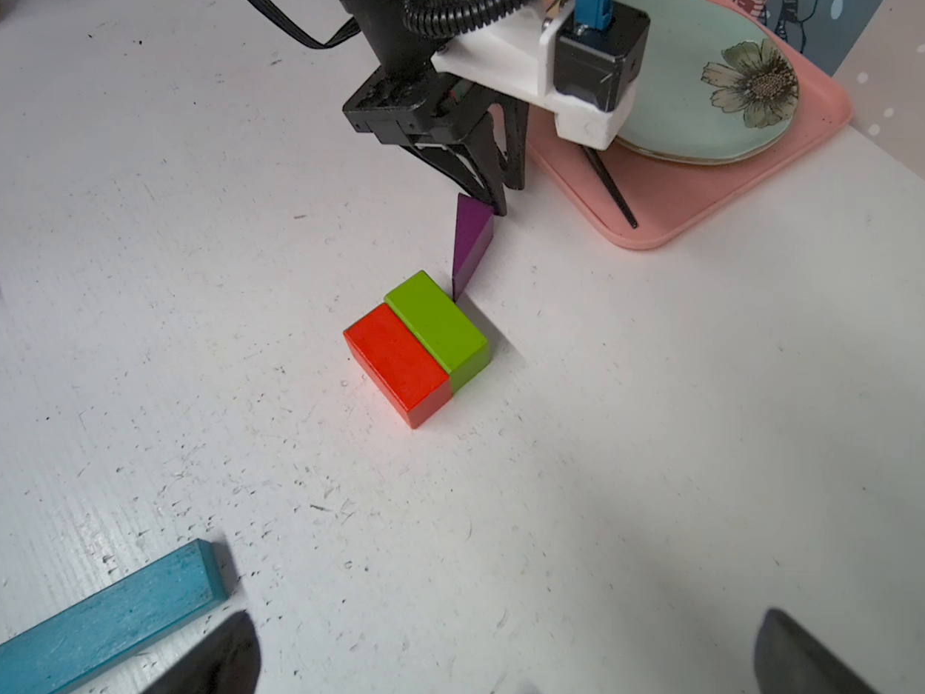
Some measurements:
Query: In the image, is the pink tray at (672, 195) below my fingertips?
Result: No.
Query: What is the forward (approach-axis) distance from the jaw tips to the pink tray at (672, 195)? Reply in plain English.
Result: 31.9 cm ahead.
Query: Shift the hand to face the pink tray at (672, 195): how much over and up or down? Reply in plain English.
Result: The offset is 11.9 cm to the right and 2.0 cm up.
